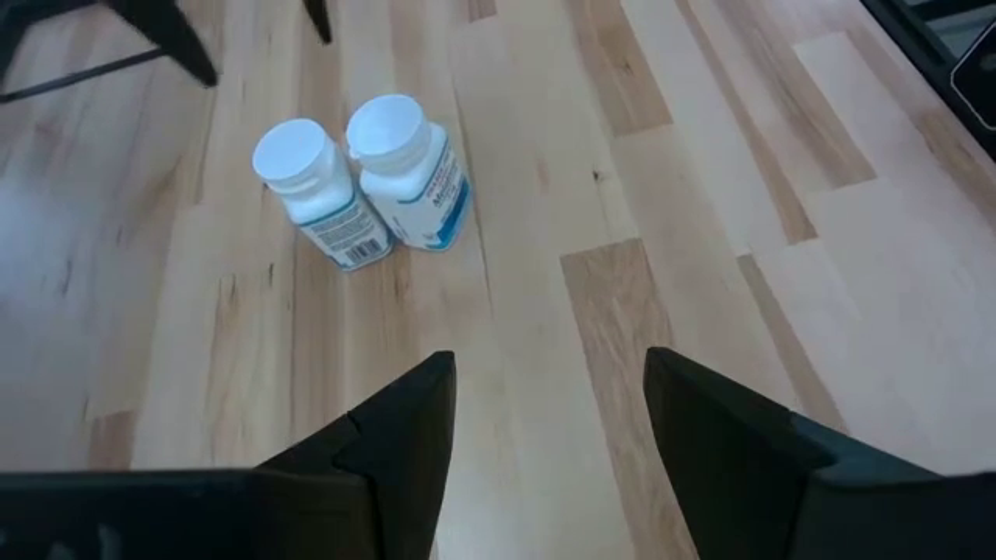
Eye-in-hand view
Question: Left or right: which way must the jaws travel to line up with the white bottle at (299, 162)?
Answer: Left, I think.

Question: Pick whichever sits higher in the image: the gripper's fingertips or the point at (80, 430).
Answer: In the image, the gripper's fingertips appear higher than the point at (80, 430).

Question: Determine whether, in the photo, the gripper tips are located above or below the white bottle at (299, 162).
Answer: In the photo, the gripper tips are below the white bottle at (299, 162).

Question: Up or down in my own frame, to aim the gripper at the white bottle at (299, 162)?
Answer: Move up.

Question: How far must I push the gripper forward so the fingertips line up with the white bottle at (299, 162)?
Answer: 15.2 centimeters along the approach axis.

